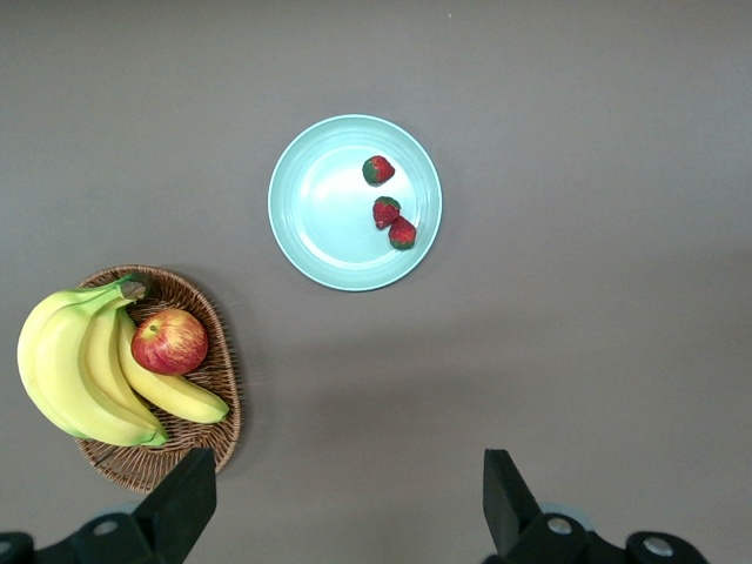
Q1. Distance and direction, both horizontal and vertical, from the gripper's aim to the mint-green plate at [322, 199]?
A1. 5.7 cm left; 13.2 cm up

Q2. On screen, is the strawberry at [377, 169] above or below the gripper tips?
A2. above

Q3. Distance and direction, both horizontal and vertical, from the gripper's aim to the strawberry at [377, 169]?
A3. 0.8 cm right; 16.3 cm up

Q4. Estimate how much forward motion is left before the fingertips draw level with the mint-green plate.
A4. around 38.1 cm

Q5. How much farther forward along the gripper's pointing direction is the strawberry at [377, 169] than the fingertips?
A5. around 36.2 cm

